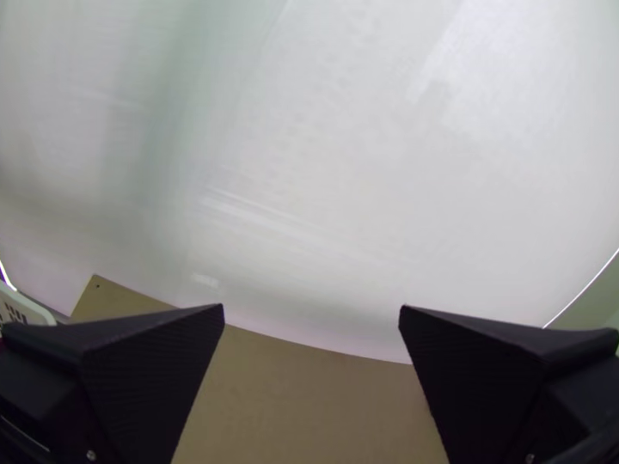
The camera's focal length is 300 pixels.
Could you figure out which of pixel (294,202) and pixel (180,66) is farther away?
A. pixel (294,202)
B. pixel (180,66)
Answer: A. pixel (294,202)
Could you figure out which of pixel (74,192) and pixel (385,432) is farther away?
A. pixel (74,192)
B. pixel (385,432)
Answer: B. pixel (385,432)
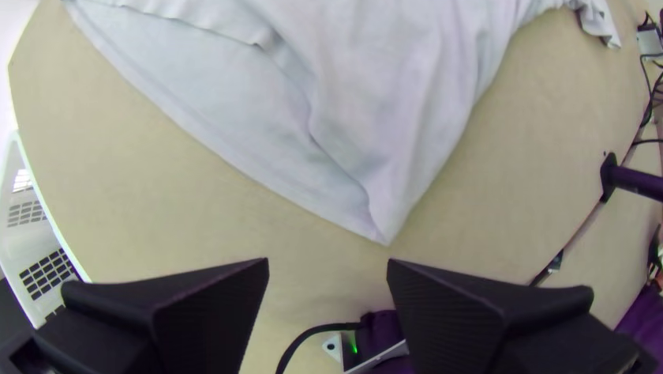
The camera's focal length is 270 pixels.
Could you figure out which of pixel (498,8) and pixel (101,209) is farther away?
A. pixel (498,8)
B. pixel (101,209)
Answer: B. pixel (101,209)
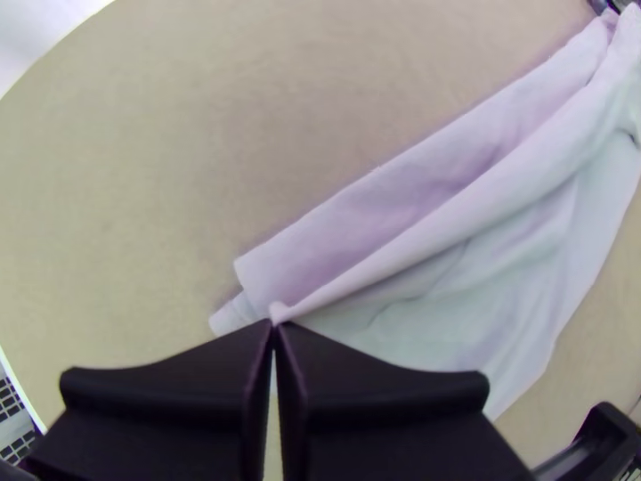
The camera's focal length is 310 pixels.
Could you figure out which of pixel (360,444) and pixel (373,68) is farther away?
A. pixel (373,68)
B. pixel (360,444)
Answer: A. pixel (373,68)
